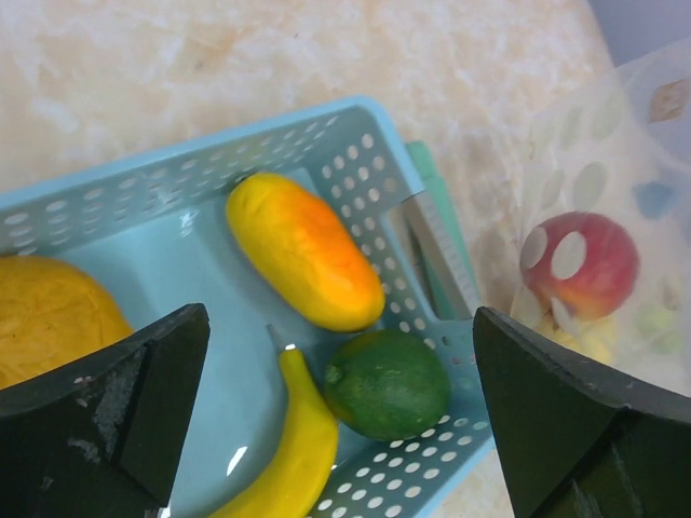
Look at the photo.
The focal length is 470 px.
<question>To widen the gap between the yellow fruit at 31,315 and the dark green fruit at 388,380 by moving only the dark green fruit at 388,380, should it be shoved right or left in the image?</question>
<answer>Right</answer>
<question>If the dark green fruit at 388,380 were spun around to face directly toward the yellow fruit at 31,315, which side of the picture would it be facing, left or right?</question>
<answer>Left</answer>
